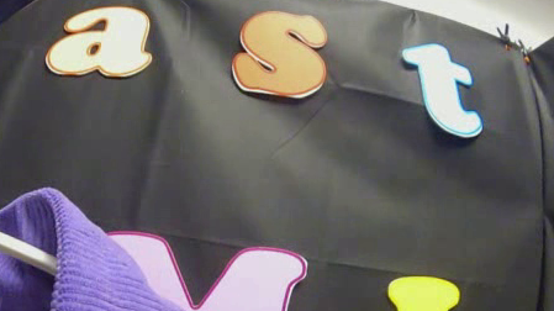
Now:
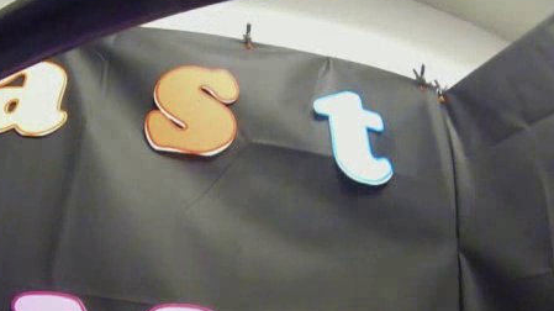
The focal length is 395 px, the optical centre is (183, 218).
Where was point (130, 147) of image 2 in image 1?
[217, 88]
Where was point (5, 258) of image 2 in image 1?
[88, 198]
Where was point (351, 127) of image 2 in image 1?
[440, 78]
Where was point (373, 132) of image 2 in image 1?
[462, 85]
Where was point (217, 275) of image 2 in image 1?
[306, 220]
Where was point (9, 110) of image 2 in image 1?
[91, 53]
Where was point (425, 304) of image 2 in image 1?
[509, 266]
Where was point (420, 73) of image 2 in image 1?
[504, 32]
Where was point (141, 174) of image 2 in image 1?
[229, 115]
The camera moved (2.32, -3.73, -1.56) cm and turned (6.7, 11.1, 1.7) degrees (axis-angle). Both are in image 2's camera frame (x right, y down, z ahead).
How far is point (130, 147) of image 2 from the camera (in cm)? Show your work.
Same point in image 1: (217, 88)
Lens distortion: too large to triangulate
Depth: about 76.4 cm
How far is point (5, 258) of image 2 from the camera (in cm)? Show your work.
Same point in image 1: (88, 198)
Lens distortion: too large to triangulate
Depth: about 64.8 cm
